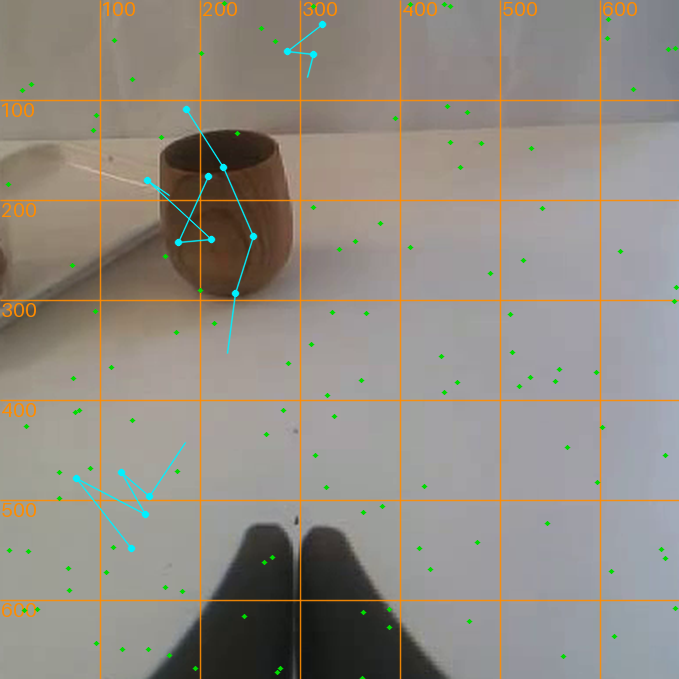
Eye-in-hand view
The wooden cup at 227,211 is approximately 7 centimetres in width.
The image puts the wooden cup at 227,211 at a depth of 44 centimetres.
